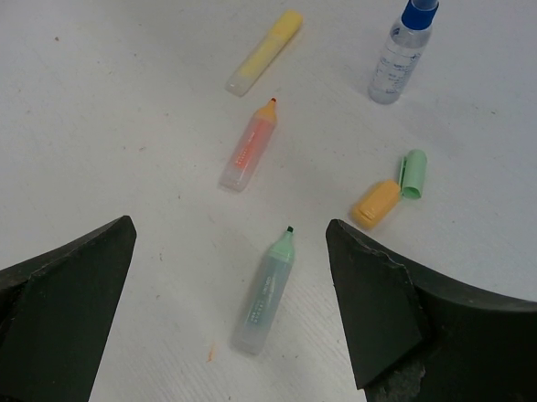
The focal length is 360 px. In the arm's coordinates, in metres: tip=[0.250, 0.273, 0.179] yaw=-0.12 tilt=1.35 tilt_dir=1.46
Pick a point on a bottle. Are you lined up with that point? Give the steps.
Bottle: pixel (410, 34)
Where the gripper would land, going straight down: (250, 295)
Gap right in the image ≈ 0.131 m
Gap up in the image ≈ 0.182 m
Image right, in the arm's axes = (cos(yaw), sin(yaw)) = (cos(-0.12), sin(-0.12)) = (0.993, -0.120)
Image up, in the arm's axes = (-sin(yaw), cos(yaw)) = (0.120, 0.993)
Move = gap right × image right + gap up × image up = 0.131 × (0.993, -0.120) + 0.182 × (0.120, 0.993) = (0.152, 0.165) m
Goal = tip + move = (0.250, 0.273) + (0.152, 0.165) = (0.402, 0.438) m
Distance to move = √(0.152² + 0.165²) = 0.224 m
Lined up (within 0.02 m)? 0.224 ≥ 0.02, so no
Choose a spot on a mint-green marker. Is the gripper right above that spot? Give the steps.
Mint-green marker: pixel (251, 333)
Where the gripper would land, going straight down: (250, 295)
Gap right in the image ≈ 0.000 m
Gap up in the image ≈ -0.030 m
Image right, in the arm's axes = (cos(yaw), sin(yaw)) = (cos(-0.12), sin(-0.12)) = (0.993, -0.120)
Image up, in the arm's axes = (-sin(yaw), cos(yaw)) = (0.120, 0.993)
Move = gap right × image right + gap up × image up = 0.000 × (0.993, -0.120) + (-0.030) × (0.120, 0.993) = (-0.004, -0.030) m
Goal = tip + move = (0.250, 0.273) + (-0.004, -0.030) = (0.246, 0.243) m
Distance to move = √((-0.004)² + (-0.030)²) = 0.030 m
Lined up (within 0.02 m)? 0.030 ≥ 0.02, so no
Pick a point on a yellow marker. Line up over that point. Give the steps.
Yellow marker: pixel (287, 25)
Where the gripper would land, going straight down: (250, 295)
Gap right in the image ≈ 0.042 m
Gap up in the image ≈ 0.278 m
Image right, in the arm's axes = (cos(yaw), sin(yaw)) = (cos(-0.12), sin(-0.12)) = (0.993, -0.120)
Image up, in the arm's axes = (-sin(yaw), cos(yaw)) = (0.120, 0.993)
Move = gap right × image right + gap up × image up = 0.042 × (0.993, -0.120) + 0.278 × (0.120, 0.993) = (0.075, 0.271) m
Goal = tip + move = (0.250, 0.273) + (0.075, 0.271) = (0.325, 0.544) m
Distance to move = √(0.075² + 0.271²) = 0.281 m
Lined up before the move (within 0.02 m)? 0.281 ≥ 0.02, so no
